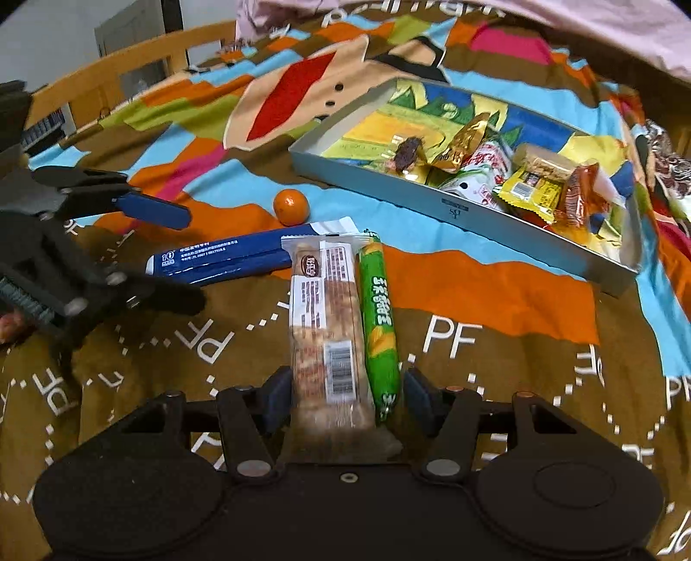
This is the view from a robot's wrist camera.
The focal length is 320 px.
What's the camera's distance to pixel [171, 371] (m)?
It's roughly 0.163 meters from the lens.
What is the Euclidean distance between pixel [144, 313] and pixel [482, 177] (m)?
About 0.280 meters apart.
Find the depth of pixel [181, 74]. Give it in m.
0.439 meters or so.
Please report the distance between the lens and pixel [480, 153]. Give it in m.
Its depth is about 0.265 meters.
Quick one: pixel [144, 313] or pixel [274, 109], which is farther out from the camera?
Looks like pixel [274, 109].
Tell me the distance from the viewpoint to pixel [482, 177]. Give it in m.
About 0.245 meters.
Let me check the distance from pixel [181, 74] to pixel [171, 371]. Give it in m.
0.581 meters or so.
